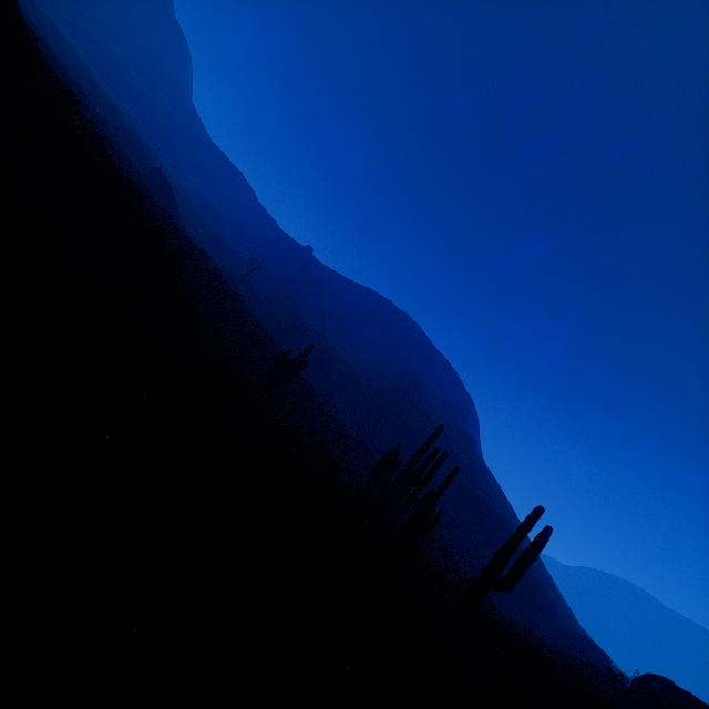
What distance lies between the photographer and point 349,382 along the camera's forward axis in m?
57.9

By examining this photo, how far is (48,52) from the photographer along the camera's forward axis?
31547 millimetres

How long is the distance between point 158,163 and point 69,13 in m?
38.0

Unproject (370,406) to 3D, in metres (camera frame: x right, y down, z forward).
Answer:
(2.48, 7.94, 54.66)

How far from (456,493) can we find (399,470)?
329 inches

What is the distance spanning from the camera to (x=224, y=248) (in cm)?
6700

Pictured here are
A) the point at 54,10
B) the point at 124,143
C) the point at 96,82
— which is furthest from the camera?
the point at 54,10

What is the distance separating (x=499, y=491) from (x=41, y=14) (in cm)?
10723

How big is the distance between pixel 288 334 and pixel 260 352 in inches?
1087

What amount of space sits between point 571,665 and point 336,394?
3731 centimetres

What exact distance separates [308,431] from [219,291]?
12175 mm

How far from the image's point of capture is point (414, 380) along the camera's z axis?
230 ft

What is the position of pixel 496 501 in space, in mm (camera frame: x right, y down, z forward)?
(22136, 22825, 55125)

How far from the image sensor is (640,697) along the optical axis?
14.7m

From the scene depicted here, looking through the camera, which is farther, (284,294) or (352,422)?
(284,294)

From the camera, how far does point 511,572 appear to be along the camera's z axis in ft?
28.9

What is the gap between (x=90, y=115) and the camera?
32.2 m

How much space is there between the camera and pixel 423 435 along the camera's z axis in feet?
178

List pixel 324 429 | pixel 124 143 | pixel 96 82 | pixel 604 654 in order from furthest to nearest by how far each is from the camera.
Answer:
pixel 96 82
pixel 124 143
pixel 604 654
pixel 324 429

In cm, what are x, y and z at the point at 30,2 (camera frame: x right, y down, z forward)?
(-4633, -5029, 5069)

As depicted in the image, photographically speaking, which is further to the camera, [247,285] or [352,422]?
[247,285]

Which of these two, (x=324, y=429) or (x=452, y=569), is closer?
(x=452, y=569)

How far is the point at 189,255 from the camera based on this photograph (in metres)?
23.6
